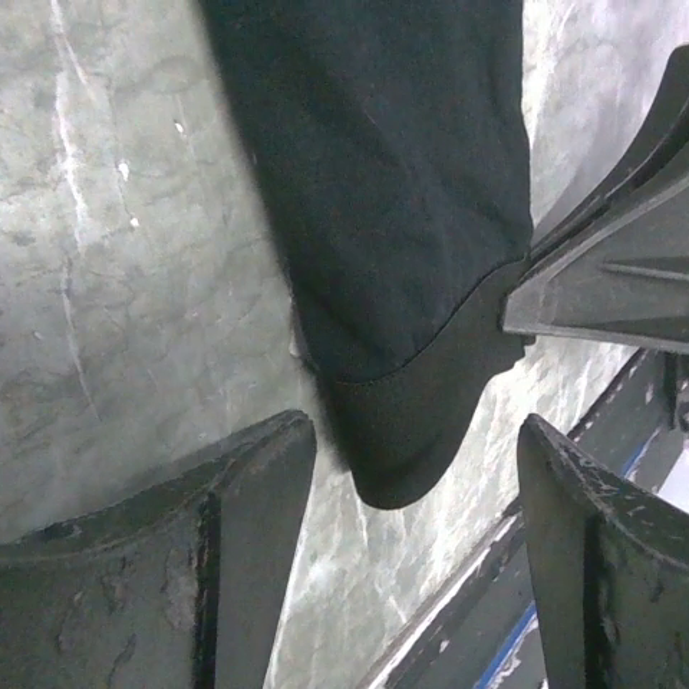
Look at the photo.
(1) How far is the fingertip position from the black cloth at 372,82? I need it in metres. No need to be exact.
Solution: 0.08 metres, roughly.
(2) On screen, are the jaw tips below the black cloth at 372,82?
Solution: Yes.
